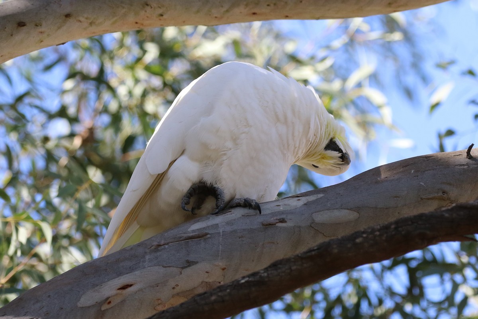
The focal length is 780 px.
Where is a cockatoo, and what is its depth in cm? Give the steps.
Location: (227, 150)
Opposite edges: (100, 247), (318, 100)
Apparent size = sqrt((318 - 100)^2 + (247 - 100)^2) = 263 px
True size: about 37.0 cm
Distance from the camera = focal length * true size / apparent size = 780 * 37.0 / 263 = 109.7 cm
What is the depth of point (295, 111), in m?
1.128
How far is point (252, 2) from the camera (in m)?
1.050
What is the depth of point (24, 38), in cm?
96.7
